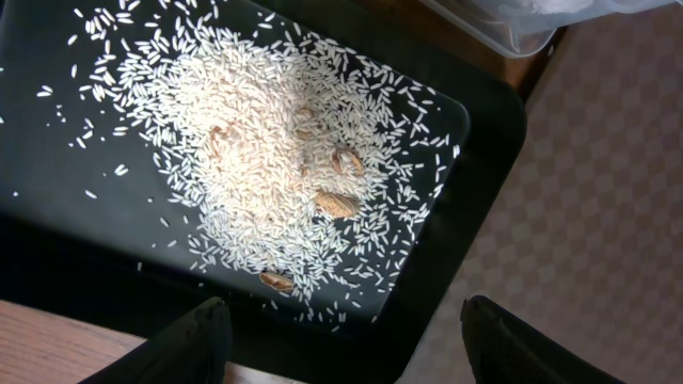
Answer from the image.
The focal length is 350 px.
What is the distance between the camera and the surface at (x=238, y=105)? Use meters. 0.185 meters.
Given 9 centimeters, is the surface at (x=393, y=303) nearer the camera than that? No.
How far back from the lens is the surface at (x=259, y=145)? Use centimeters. 19.0 centimeters.
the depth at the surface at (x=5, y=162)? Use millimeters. 180 millimeters.
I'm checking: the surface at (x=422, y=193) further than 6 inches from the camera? Yes.
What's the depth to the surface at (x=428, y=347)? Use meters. 0.239 meters.
